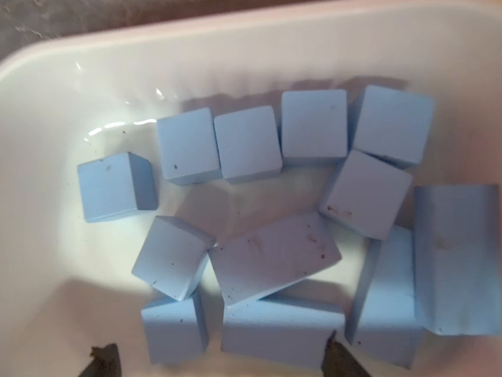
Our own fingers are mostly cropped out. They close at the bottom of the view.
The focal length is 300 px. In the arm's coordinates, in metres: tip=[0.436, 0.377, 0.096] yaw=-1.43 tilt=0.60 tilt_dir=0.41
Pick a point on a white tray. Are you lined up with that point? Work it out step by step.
White tray: at (259, 22)
Where the gripper would land if lowered straight down: (242, 312)
Gap right in the picture: about 0.013 m
Gap up in the picture: about 0.113 m
Picture right, in the arm's axes = (cos(yaw), sin(yaw)) = (cos(-1.43), sin(-1.43)) = (0.140, -0.990)
Picture up, in the arm's axes = (-sin(yaw), cos(yaw)) = (0.990, 0.140)
Move = gap right * picture right + gap up * picture up = 0.013 * (0.140, -0.990) + 0.113 * (0.990, 0.140) = (0.114, 0.003) m
New position = tip + move = (0.436, 0.377) + (0.114, 0.003) = (0.550, 0.380) m
Length of the move = sqrt(0.114^2 + 0.003^2) = 0.114 m
Lined up (within 0.02 m)? 0.114 >= 0.02, so no
